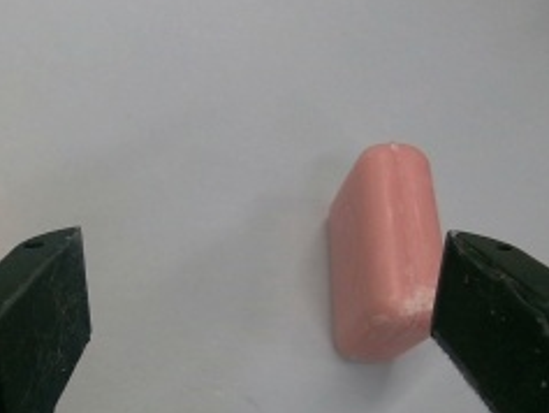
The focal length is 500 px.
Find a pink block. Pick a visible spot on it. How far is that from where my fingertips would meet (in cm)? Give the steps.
Where the fingertips would meet: at (251, 252), depth: about 10.8 cm
Pink block: at (378, 258), depth: about 17.8 cm
Ahead = object depth - fingertip depth = 17.8 - 10.8 = 7.0 cm
Right of the fingertips: about 4.8 cm
Down from the fingertips: about -0.1 cm
Total distance = sqrt(ahead^2 + right^2 + down^2) = sqrt(7.0^2 + 4.8^2 + (-0.1)^2) = 8.5 cm
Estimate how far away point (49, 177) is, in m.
0.23
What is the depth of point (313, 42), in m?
0.29
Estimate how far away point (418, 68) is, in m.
0.29
